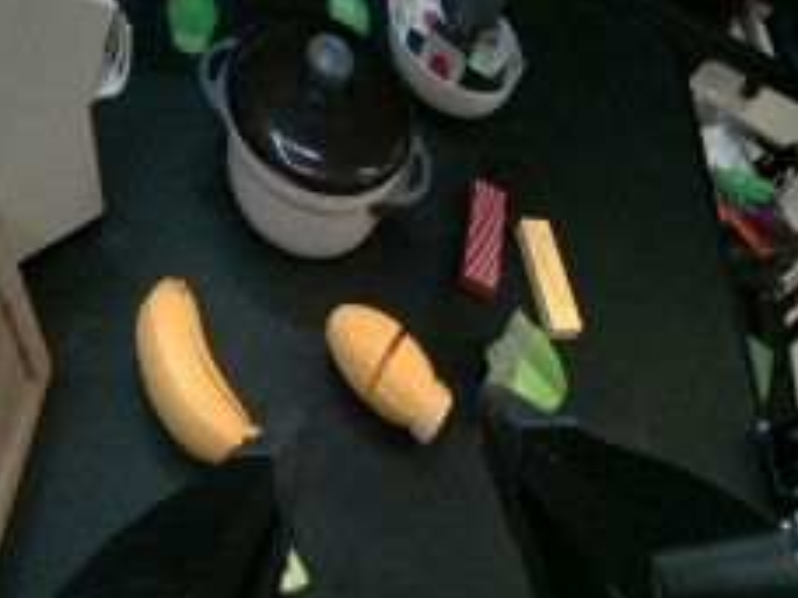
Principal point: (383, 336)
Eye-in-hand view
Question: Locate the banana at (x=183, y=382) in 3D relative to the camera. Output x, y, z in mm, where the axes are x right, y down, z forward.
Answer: [-88, 15, 242]

